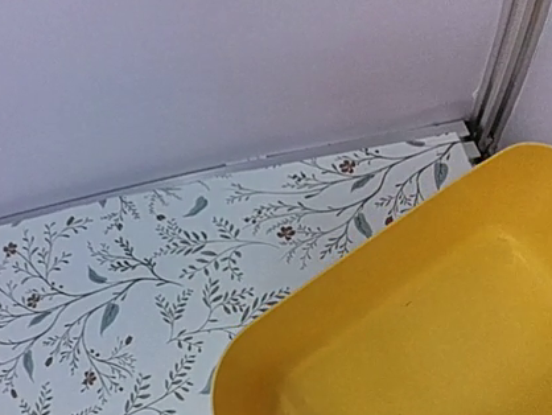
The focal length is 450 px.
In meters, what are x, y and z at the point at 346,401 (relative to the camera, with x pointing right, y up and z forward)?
(0.058, -0.150, 0.329)

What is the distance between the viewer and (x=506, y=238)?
1.231 ft

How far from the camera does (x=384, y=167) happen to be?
43.5cm

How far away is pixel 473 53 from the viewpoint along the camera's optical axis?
38.5 centimetres

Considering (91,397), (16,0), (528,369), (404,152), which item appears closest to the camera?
(16,0)

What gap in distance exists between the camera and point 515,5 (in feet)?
1.091

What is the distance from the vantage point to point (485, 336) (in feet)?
1.111

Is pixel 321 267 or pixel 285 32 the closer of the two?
pixel 285 32

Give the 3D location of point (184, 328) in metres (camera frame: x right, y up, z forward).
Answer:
(-0.078, -0.104, 0.372)

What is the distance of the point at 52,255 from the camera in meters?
0.421

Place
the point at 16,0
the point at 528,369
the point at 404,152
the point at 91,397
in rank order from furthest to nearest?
the point at 404,152 > the point at 91,397 > the point at 528,369 > the point at 16,0

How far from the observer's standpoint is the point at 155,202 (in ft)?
1.443

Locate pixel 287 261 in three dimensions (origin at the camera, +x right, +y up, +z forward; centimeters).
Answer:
(1.0, -4.7, 39.6)

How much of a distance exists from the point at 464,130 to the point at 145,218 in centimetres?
34.9

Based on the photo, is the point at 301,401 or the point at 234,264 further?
the point at 234,264

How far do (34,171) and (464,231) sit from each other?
412 mm

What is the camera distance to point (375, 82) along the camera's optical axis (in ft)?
1.317

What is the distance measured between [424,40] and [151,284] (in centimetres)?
32.9

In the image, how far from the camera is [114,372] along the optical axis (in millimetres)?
355

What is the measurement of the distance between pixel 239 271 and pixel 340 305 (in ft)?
0.369

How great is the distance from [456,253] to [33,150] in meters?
0.401

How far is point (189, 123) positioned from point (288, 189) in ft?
0.370

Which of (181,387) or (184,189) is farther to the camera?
(184,189)
